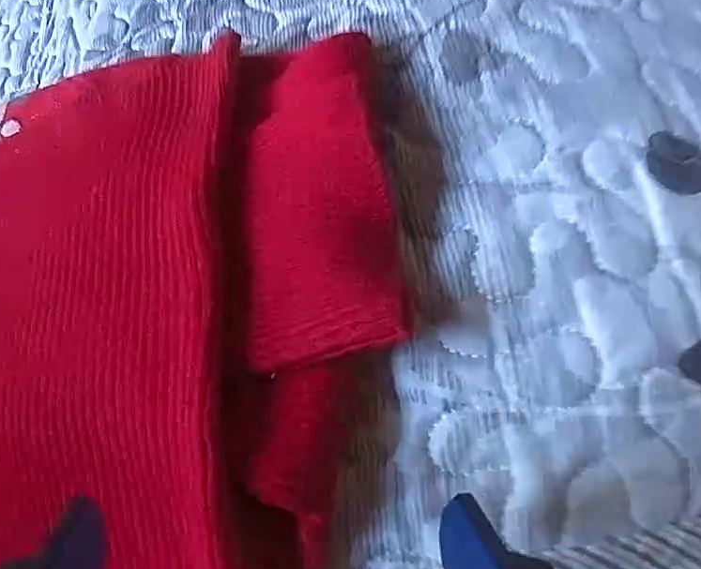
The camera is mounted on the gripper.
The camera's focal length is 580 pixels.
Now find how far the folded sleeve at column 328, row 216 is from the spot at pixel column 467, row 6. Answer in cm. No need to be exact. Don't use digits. Ten centimetres.
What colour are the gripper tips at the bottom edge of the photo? Dark blue
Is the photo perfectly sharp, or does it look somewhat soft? It looks somewhat soft, with fine detail slightly blurred.
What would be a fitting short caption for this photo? Red knit garment on a quilted bedspread
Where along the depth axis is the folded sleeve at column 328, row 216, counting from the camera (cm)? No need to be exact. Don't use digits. Sixteen centimetres.
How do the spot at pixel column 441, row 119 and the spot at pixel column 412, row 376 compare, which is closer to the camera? The spot at pixel column 412, row 376.
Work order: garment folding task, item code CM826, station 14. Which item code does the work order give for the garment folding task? CM826
